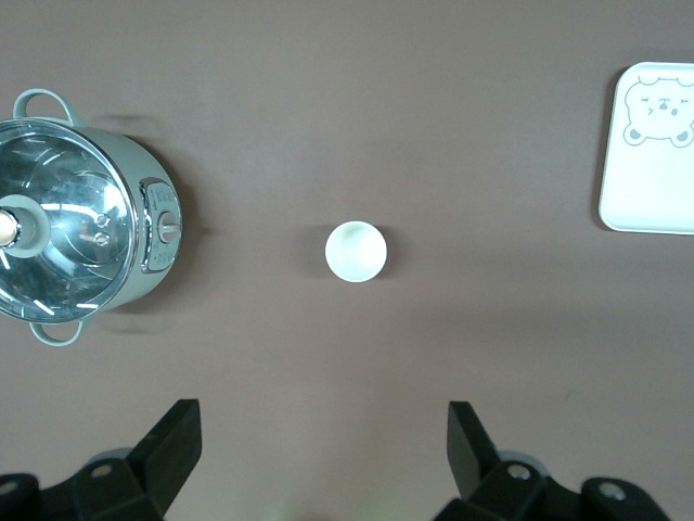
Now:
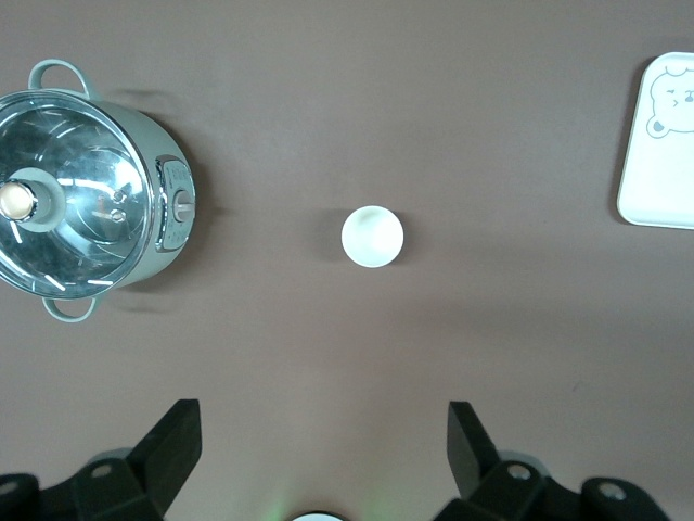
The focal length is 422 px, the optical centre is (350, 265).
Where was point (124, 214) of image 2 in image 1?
[108, 237]
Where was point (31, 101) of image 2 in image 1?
[15, 130]
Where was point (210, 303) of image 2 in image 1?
[200, 322]
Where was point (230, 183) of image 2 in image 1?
[216, 203]
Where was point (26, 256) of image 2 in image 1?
[12, 282]
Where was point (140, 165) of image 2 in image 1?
[123, 188]
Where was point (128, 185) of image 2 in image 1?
[115, 208]
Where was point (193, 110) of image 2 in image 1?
[178, 132]
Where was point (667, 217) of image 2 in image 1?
[649, 223]
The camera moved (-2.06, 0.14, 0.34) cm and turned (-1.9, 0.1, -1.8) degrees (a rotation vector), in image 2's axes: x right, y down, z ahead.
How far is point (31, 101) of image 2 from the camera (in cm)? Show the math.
In image 1: (15, 130)
Lens distortion: small
Without the rotation = (15, 130) rotated by (1.9, -0.1, 1.8) degrees = (15, 104)
Parallax in x = 15 - 31 = -16 px
Pixels from centre = 15 - 350 = -335 px
Depth = (focal length * move right - pixels from centre * move ahead) / parallax = (422 * (-2.06) - (-335) * 0.34) / (-16) = (-869.32 - (-113.9)) / (-16) = -755.42 / (-16) = 47.2 cm
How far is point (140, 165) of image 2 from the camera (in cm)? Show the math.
In image 1: (123, 188)
Lens distortion: small
Without the rotation = (123, 188) rotated by (1.9, -0.1, 1.8) degrees = (123, 166)
Parallax in x = 123 - 140 = -17 px
Pixels from centre = 123 - 350 = -227 px
Depth = (focal length * move right - pixels from centre * move ahead) / parallax = (422 * (-2.06) - (-227) * 0.34) / (-17) = (-869.32 - (-77.18)) / (-17) = -792.14 / (-17) = 46.6 cm
